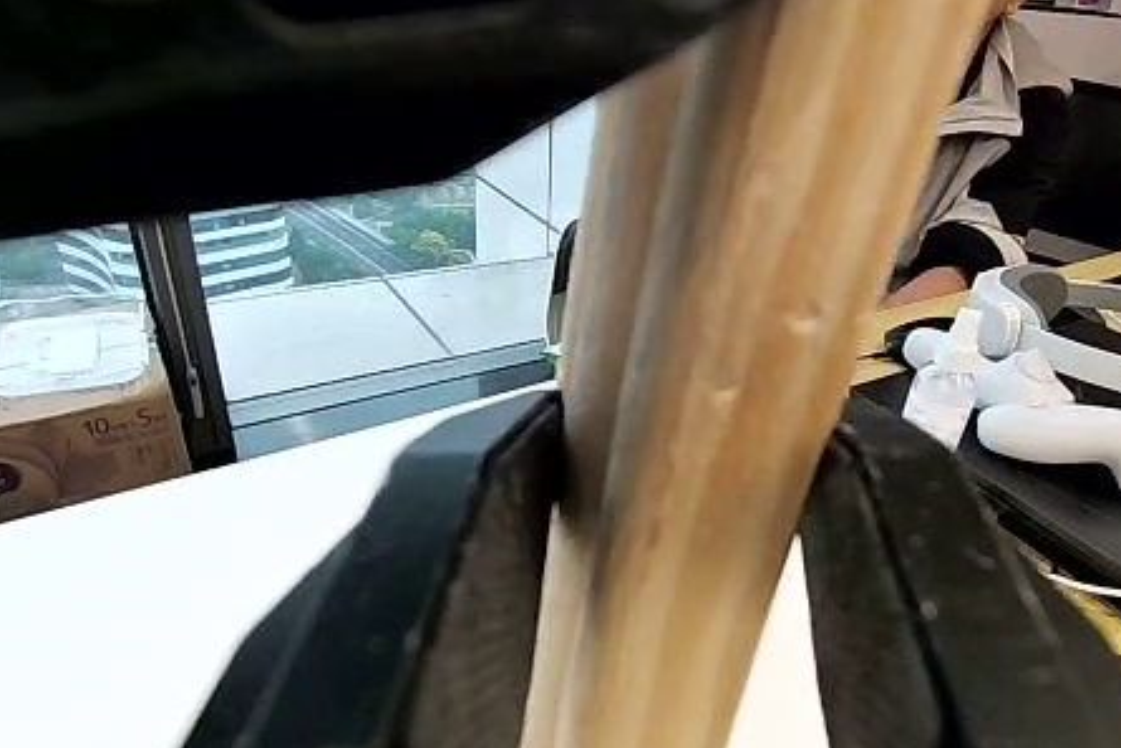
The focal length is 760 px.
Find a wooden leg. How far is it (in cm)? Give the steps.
Pixel: (716, 318)
Endpoints: (580, 244), (854, 340)
Apparent size = sqrt((854 - 580)^2 + (340 - 244)^2) = 290 px
Actual size ≈ 2.9 cm
Depth = focal length * actual size / apparent size = 760 * 2.9 / 290 = 7.6 cm
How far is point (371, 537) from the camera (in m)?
0.07
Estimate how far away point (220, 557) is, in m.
0.39
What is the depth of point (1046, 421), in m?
0.50
